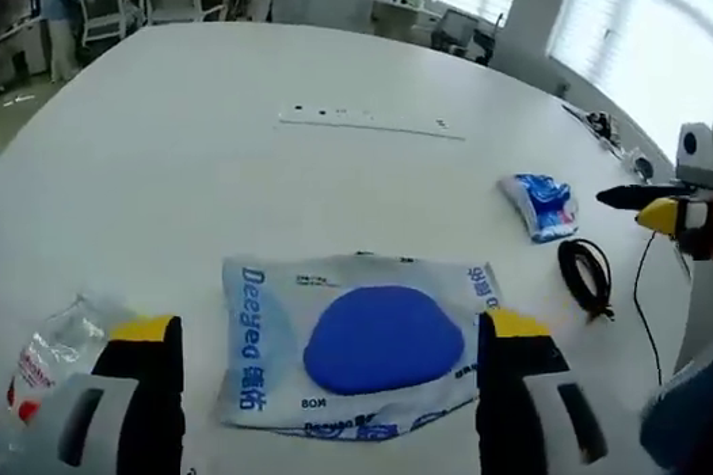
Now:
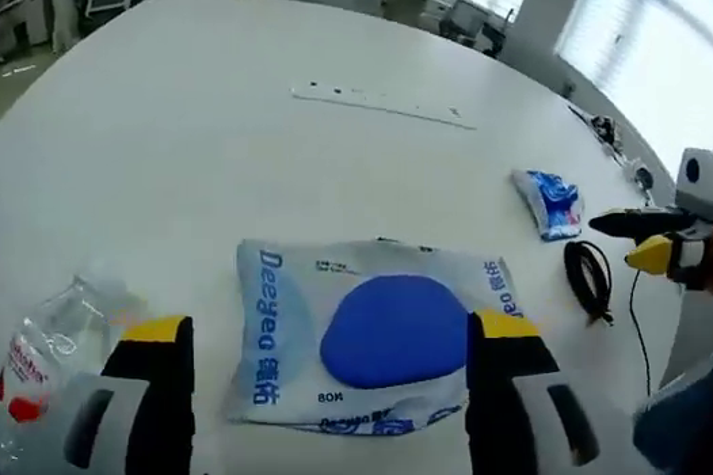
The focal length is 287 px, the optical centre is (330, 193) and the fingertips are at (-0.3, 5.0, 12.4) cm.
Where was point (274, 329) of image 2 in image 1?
[258, 340]
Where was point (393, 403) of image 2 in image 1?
[377, 409]
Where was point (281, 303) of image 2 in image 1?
[264, 316]
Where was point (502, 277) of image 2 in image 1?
[487, 282]
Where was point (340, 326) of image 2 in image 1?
[322, 336]
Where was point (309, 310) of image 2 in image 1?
[291, 322]
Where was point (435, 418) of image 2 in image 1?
[421, 423]
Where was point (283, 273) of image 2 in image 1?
[266, 288]
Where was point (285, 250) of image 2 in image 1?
[267, 267]
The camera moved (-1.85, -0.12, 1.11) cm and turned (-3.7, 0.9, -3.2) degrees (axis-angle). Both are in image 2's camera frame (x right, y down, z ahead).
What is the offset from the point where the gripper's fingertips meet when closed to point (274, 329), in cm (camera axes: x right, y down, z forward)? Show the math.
In image 1: (258, 340)
Lens distortion: too large to triangulate
Depth: about 13.7 cm
Right of the camera: about -2.9 cm
Down from the camera: about 7.2 cm
From the fingertips = (right, down, depth) - fingertips = (-2.9, 7.2, 13.7) - (-0.3, 5.0, 12.4) = (-2.6, 2.2, 1.3) cm
Between the fingers? no
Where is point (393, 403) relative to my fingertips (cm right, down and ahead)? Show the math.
In image 1: (377, 409)
Lens distortion: too large to triangulate
Depth: about 13.3 cm
Right of the camera: about 3.7 cm
Down from the camera: about 12.5 cm
From the fingertips = (right, down, depth) - fingertips = (3.7, 12.5, 13.3) - (-0.3, 5.0, 12.4) = (4.0, 7.5, 0.9) cm
Between the fingers? no
